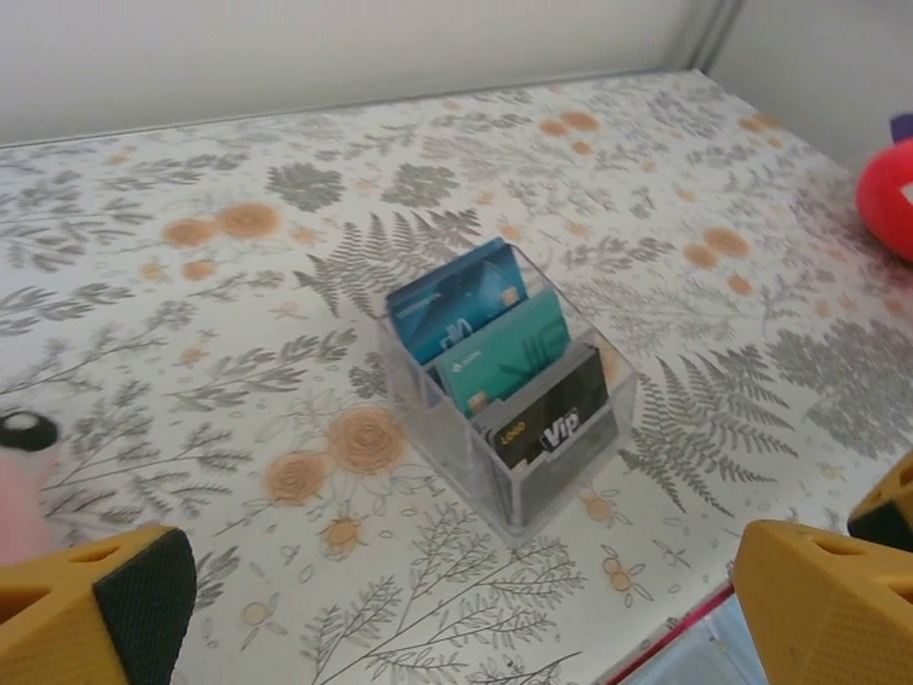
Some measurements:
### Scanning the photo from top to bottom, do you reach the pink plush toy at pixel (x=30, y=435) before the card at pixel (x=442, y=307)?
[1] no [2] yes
1

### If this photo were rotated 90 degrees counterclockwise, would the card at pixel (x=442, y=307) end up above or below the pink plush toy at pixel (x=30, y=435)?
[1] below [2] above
2

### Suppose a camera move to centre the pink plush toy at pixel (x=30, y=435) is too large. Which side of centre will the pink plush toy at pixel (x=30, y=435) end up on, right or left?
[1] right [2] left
1

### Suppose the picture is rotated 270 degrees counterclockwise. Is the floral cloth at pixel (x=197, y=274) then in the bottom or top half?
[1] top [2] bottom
1

